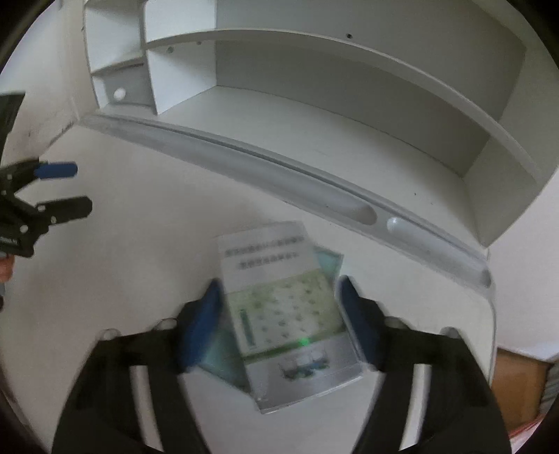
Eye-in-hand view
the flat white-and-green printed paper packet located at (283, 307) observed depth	98 mm
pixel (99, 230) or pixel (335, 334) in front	pixel (335, 334)
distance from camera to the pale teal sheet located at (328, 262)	142 mm
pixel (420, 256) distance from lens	155 mm
